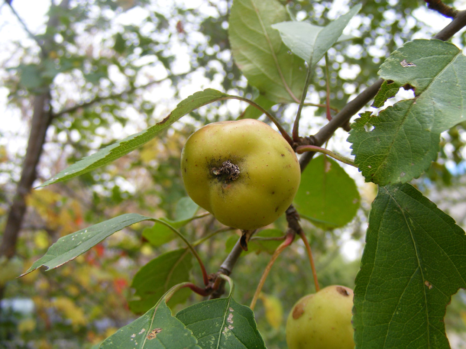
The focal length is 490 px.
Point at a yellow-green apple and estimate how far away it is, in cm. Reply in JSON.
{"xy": [241, 172], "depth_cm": 17.2}
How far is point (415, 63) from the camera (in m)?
0.168
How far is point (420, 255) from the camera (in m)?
0.171
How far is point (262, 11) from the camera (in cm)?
23.7
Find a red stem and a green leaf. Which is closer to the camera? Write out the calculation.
Red stem: at (310, 259), depth ≈ 22.6 cm
Green leaf: at (138, 137), depth ≈ 17.1 cm
Compare the depths: 17.1 < 22.6
Closer to the camera: green leaf
